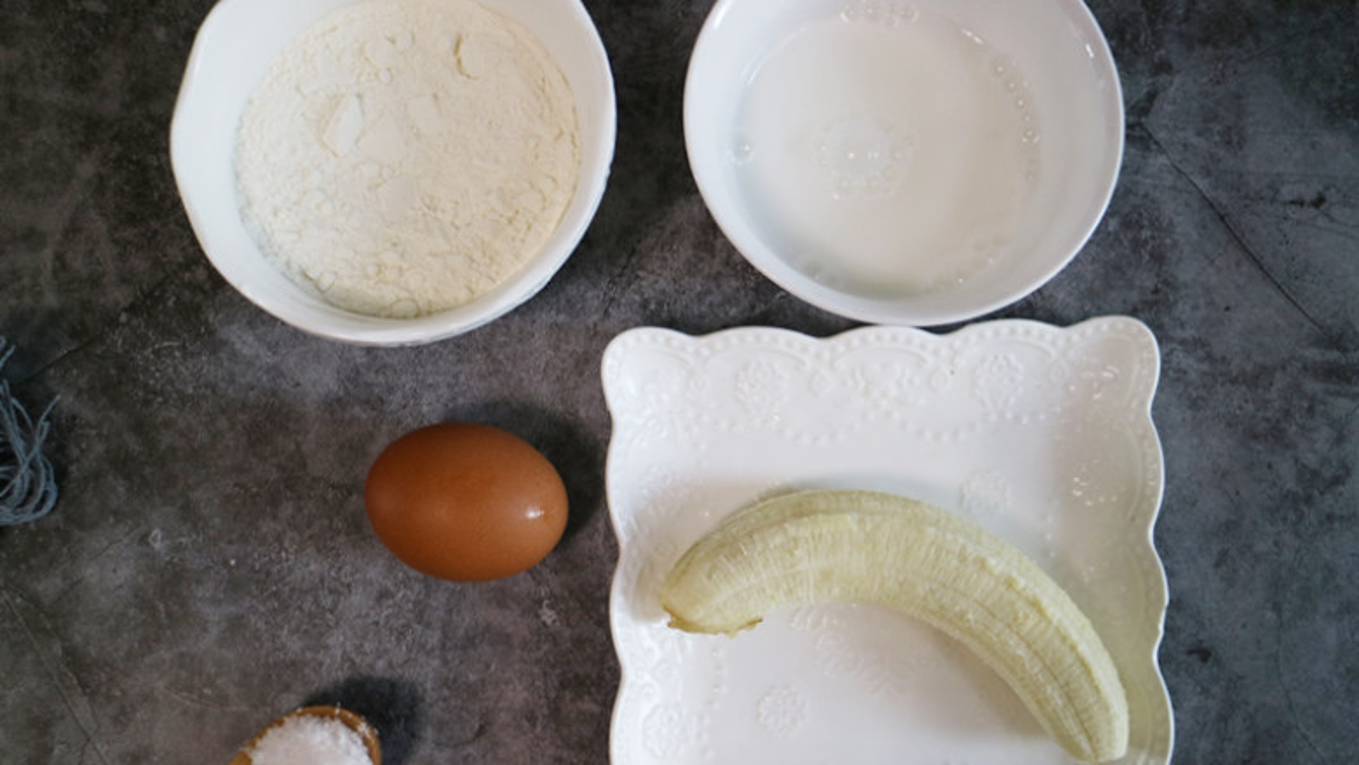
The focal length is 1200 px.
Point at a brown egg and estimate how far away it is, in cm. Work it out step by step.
Location: (466, 502)
Edge pixels: (365, 487), (565, 516)
Span in the image = sqrt((565 - 365)**2 + (516 - 487)**2) = 202 px
True span ~ 5.7 cm
Distance = focal length * true span / span in the image = 1200 * 5.7 / 202 = 33.9 cm
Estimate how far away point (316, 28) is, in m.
0.341
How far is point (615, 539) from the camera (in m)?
0.375
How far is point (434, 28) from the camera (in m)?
0.342
